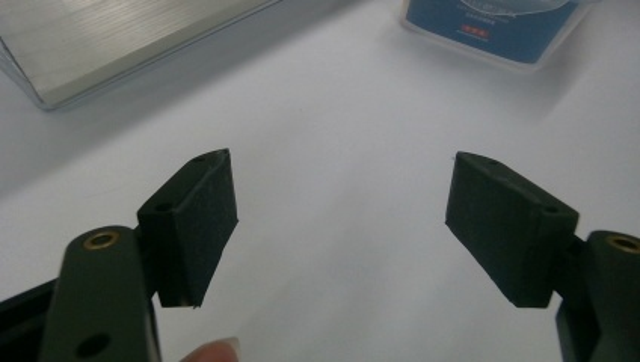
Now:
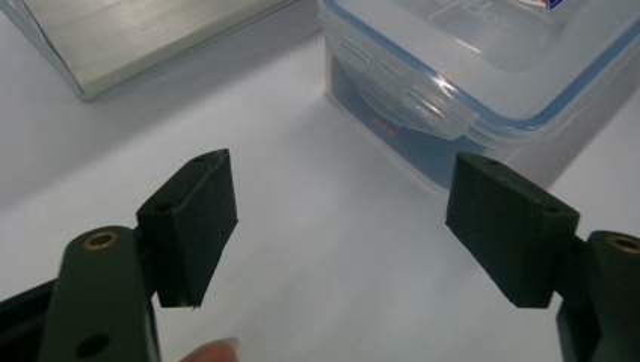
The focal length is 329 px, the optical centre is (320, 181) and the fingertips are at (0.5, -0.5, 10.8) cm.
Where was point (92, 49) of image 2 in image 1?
[53, 57]
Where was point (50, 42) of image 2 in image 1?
[8, 50]
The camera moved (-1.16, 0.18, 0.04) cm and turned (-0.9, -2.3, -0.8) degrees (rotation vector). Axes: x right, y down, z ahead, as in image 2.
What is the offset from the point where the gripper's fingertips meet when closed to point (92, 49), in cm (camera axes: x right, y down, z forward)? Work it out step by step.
Match in image 1: (53, 57)
Lens distortion: small
Corrected for the turn = (53, 57) rotated by (0.9, 2.3, 0.8) degrees = (74, 51)
Parallax in x = 74 - 92 = -18 px
Pixels from centre = 74 - 320 = -246 px
Depth = (focal length · move right - pixels from centre · move ahead) / parallax = (329 · (-1.16) - (-246) · 0.04) / (-18) = (-381.64 - (-9.84)) / (-18) = -371.8 / (-18) = 20.7 cm
Right of the camera ≈ -14.5 cm
Down from the camera ≈ -8.4 cm
Offset = (right, down, depth) - fingertips = (-14.5, -8.4, 20.7) - (0.5, -0.5, 10.8) = (-15.0, -7.9, 9.9) cm
Would closing now pinch that exact spot? no
